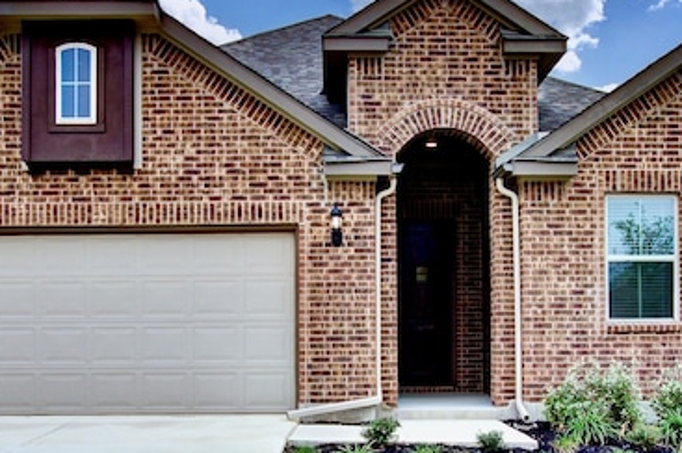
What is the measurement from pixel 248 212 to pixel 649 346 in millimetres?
5125

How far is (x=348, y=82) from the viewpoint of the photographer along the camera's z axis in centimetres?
1150

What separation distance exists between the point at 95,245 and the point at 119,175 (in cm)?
95

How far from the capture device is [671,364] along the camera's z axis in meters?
10.9

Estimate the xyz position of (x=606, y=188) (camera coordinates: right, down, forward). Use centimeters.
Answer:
(323, -47, 1093)

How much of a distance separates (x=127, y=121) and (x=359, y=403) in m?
4.39

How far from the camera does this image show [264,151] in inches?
423

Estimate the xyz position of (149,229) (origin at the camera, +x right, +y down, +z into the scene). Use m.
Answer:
(-2.36, 0.03, 10.81)

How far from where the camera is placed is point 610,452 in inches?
365

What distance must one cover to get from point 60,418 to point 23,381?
0.70m

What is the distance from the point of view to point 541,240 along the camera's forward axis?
1089 centimetres

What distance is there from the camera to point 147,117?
1069 centimetres

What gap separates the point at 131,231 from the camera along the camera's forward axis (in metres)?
10.8

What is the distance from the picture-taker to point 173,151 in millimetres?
10701

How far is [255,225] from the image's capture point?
10.8 m

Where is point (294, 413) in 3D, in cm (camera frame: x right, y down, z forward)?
(-56, 221, 1056)

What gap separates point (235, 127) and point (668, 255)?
5.53 meters

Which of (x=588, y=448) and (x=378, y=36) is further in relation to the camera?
(x=378, y=36)

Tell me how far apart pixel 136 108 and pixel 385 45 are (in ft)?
10.7
